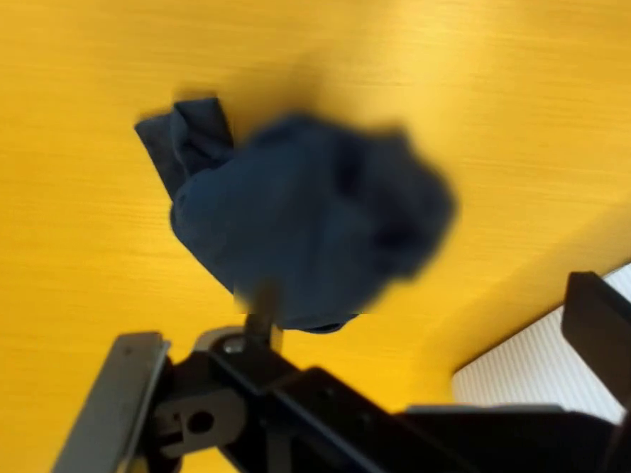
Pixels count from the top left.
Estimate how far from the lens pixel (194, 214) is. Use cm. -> About 32.0cm.
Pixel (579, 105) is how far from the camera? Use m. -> Looks like 0.359m.
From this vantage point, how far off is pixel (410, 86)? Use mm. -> 358mm or so.
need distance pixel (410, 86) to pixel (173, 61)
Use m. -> Around 0.163m.
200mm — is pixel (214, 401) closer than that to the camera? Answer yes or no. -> yes
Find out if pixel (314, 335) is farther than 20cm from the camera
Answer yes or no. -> yes
